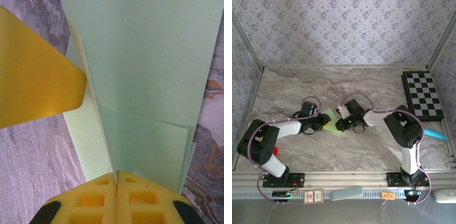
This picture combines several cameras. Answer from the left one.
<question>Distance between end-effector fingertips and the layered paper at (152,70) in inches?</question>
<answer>2.4 inches.</answer>
